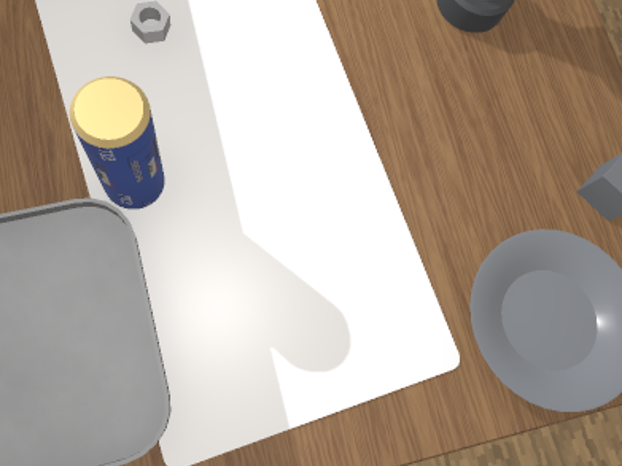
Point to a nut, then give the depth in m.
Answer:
[150,13], 0.544 m

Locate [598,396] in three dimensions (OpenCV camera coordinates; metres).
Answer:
(0.243, 0.140, 0.503)

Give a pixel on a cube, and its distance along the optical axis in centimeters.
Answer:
[619,185], 53.8 centimeters

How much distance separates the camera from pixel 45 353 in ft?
1.466

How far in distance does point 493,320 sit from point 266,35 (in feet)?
1.123

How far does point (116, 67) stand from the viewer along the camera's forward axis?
531mm

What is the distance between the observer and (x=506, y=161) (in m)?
0.573

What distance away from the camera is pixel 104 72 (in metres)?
0.528

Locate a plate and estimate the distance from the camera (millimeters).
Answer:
(557, 320), 530 millimeters

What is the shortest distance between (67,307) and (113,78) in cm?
19.5

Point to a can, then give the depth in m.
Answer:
(120,140), 0.373 m

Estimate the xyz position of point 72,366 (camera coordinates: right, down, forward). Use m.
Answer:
(-0.192, 0.108, 0.448)

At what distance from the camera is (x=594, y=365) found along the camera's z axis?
1.705 ft

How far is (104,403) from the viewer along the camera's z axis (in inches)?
17.49

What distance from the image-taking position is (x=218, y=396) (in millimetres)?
464

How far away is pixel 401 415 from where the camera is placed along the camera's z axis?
486 mm
